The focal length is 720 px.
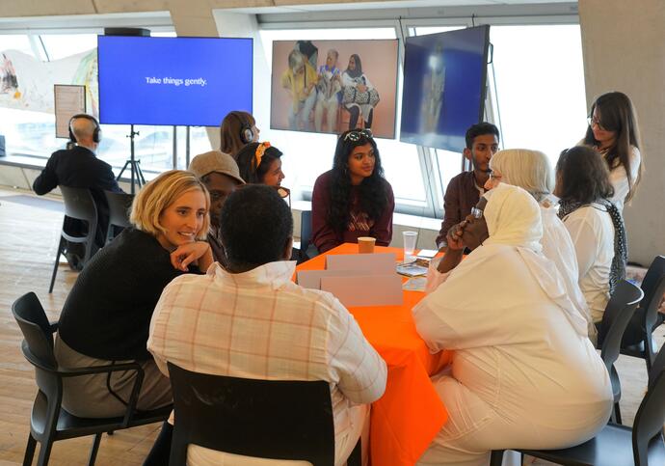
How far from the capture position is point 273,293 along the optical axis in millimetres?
1858

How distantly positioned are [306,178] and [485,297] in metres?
6.34

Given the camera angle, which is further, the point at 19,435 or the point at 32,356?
the point at 19,435

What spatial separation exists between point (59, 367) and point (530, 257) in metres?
1.65

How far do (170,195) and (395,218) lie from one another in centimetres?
498

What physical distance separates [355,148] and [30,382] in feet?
7.49

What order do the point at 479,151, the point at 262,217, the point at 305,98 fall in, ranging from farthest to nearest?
the point at 305,98, the point at 479,151, the point at 262,217

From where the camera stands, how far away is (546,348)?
2291mm

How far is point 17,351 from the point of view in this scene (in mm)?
4504

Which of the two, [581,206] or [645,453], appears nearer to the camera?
[645,453]

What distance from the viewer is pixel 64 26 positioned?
10.1m

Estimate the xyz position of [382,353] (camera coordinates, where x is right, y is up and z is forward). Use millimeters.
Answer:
(166, -402, 2404)

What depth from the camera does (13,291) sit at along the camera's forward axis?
19.2 ft

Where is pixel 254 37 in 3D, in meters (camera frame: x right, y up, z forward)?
(-0.86, 2.16, 7.96)

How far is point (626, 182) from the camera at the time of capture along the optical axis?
162 inches

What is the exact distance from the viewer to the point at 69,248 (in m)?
6.49

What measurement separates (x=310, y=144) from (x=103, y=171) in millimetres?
3043

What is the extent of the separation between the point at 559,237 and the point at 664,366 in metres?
0.74

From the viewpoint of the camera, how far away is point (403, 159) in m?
7.77

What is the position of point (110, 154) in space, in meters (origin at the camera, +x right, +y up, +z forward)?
(-3.31, 1.16, 10.73)

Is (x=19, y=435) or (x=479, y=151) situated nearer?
(x=19, y=435)

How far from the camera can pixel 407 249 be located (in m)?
3.60

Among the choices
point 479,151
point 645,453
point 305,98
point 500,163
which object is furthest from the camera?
point 305,98
